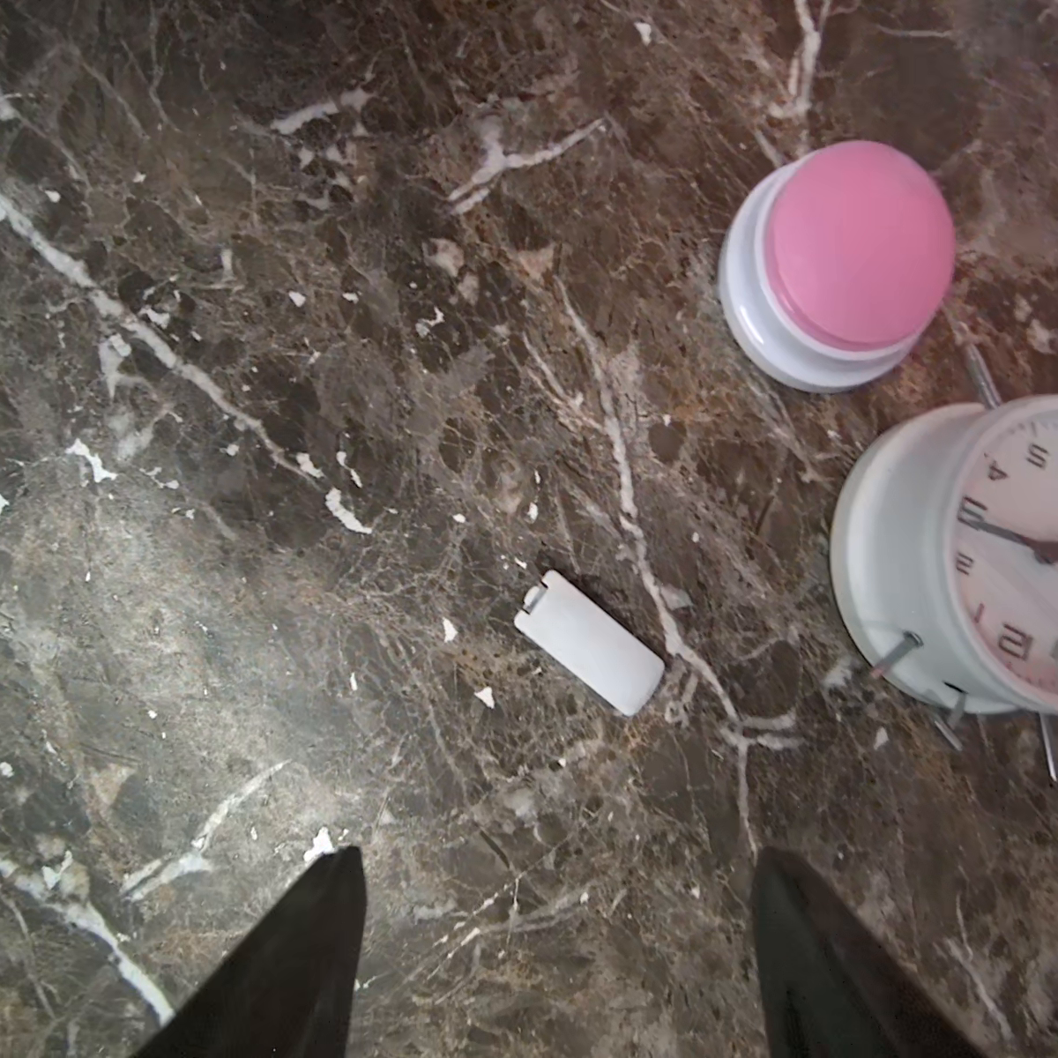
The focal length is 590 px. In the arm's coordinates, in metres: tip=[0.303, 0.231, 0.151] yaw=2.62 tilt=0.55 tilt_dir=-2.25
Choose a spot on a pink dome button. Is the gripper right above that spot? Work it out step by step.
Pink dome button: pixel (857, 222)
Going straight down, the gripper lands at: (515, 715)
Offset right in the picture: about 0.123 m
Offset up in the picture: about 0.169 m
Picture right, in the arm's axes = (cos(yaw), sin(yaw)) = (cos(2.62), sin(2.62)) = (-0.867, 0.498)
Picture up, in the arm's axes = (-sin(yaw), cos(yaw)) = (-0.498, -0.867)
Move = offset right * picture right + offset up * picture up = 0.123 * (-0.867, 0.498) + 0.169 * (-0.498, -0.867) = (-0.191, -0.085) m
New position = tip + move = (0.303, 0.231) + (-0.191, -0.085) = (0.112, 0.146) m
Distance to move = sqrt((-0.191)^2 + (-0.085)^2) = 0.209 m
Lined up (within 0.02 m)? 0.209 >= 0.02, so no
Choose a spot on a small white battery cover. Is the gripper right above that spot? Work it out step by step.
Small white battery cover: pixel (563, 622)
Going straight down, the gripper lands at: (515, 715)
Offset right in the picture: about 0.019 m
Offset up in the picture: about 0.034 m
Picture right, in the arm's axes = (cos(yaw), sin(yaw)) = (cos(2.62), sin(2.62)) = (-0.867, 0.498)
Picture up, in the arm's axes = (-sin(yaw), cos(yaw)) = (-0.498, -0.867)
Move = offset right * picture right + offset up * picture up = 0.019 * (-0.867, 0.498) + 0.034 * (-0.498, -0.867) = (-0.033, -0.020) m
New position = tip + move = (0.303, 0.231) + (-0.033, -0.020) = (0.270, 0.211) m
Distance to move = sqrt((-0.033)^2 + (-0.020)^2) = 0.039 m
Lined up (within 0.02 m)? 0.039 >= 0.02, so no
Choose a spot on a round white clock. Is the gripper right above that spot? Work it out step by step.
Round white clock: pixel (1022, 560)
Going straight down, the gripper lands at: (515, 715)
Offset right in the picture: about 0.175 m
Offset up in the picture: about 0.055 m
Picture right, in the arm's axes = (cos(yaw), sin(yaw)) = (cos(2.62), sin(2.62)) = (-0.867, 0.498)
Picture up, in the arm's axes = (-sin(yaw), cos(yaw)) = (-0.498, -0.867)
Move = offset right * picture right + offset up * picture up = 0.175 * (-0.867, 0.498) + 0.055 * (-0.498, -0.867) = (-0.179, 0.039) m
New position = tip + move = (0.303, 0.231) + (-0.179, 0.039) = (0.124, 0.270) m
Distance to move = sqrt((-0.179)^2 + 0.039^2) = 0.183 m
Lined up (within 0.02 m)? 0.183 >= 0.02, so no
